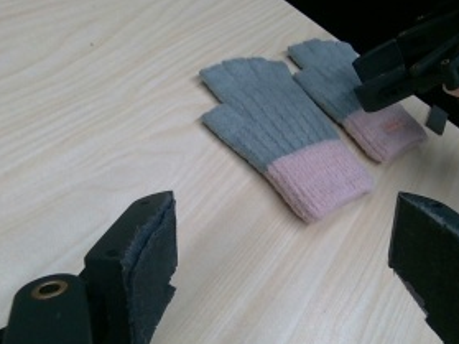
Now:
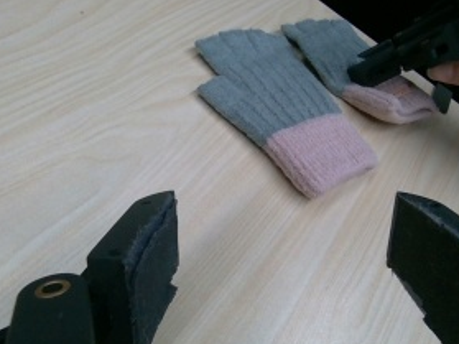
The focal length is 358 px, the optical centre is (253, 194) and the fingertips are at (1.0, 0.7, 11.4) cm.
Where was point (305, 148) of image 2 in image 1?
[304, 175]
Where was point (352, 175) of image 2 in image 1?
[350, 199]
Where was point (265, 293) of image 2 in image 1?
[266, 317]
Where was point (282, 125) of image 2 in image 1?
[282, 152]
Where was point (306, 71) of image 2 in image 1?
[306, 97]
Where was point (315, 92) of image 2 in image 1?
[314, 119]
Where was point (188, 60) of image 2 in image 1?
[192, 88]
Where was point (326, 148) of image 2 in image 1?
[324, 175]
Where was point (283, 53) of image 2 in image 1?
[284, 80]
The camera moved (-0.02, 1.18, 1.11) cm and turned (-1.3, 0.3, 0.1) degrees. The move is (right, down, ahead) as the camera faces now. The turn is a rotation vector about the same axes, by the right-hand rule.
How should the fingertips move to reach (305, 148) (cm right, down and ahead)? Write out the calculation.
Match in image 1: (304, 175)
Lens distortion: small
Corrected for the turn = (304, 175) rotated by (1.3, -0.3, -0.1) degrees = (302, 167)
Shift in y = 167 - 148 = 19 px
Pixels from centre = 167 - 194 = -27 px
Depth = (focal length * move down - pixels from centre * move ahead) / shift = (358 * 1.18 - (-27) * 1.11) / 19 = (422.44 - (-29.97)) / 19 = 452.41 / 19 = 23.8 cm
Right of the camera = (x - centre x) * depth / focal length = (305 - 253) * 23.8 / 358 = 3.5 cm
Down from the camera = (y - centre y) * depth / focal length = (148 - 194) * 23.8 / 358 = -3.1 cm
From the fingertips = (right, down, depth) - fingertips = (3.5, -3.1, 23.8) - (1.0, 0.7, 11.4) = (2.5, -3.8, 12.4) cm
Would closing now pinch that exact spot? no
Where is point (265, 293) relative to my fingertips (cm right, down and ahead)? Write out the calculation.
Match in image 1: (266, 317)
Lens distortion: small
Corrected for the turn = (266, 317) rotated by (1.3, -0.3, -0.1) degrees = (264, 308)
Shift in y = 308 - 293 = 15 px
Pixels from centre = 308 - 194 = 114 px
Depth = (focal length * move down - pixels from centre * move ahead) / shift = (358 * 1.18 - 114 * 1.11) / 15 = (422.44 - 126.54) / 15 = 295.9 / 15 = 19.7 cm
Right of the camera = (x - centre x) * depth / focal length = (265 - 253) * 19.7 / 358 = 0.7 cm
Down from the camera = (y - centre y) * depth / focal length = (293 - 194) * 19.7 / 358 = 5.4 cm
From the fingertips = (right, down, depth) - fingertips = (0.7, 5.4, 19.7) - (1.0, 0.7, 11.4) = (-0.3, 4.7, 8.3) cm
Would closing now pinch that exact spot? no
